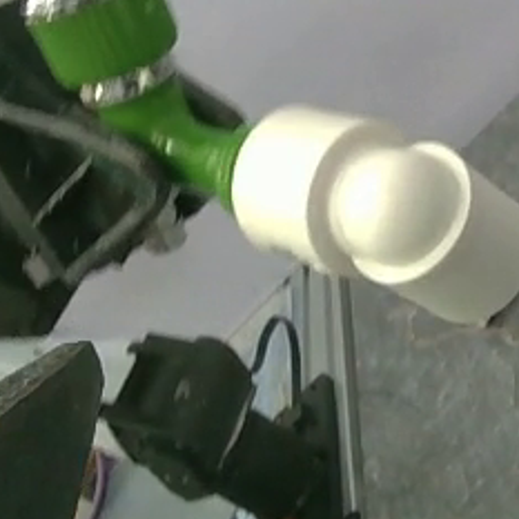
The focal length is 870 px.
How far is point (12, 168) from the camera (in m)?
0.296
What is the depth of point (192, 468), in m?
0.526
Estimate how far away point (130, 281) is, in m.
0.879
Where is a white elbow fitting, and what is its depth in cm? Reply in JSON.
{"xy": [330, 190], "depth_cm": 19.2}
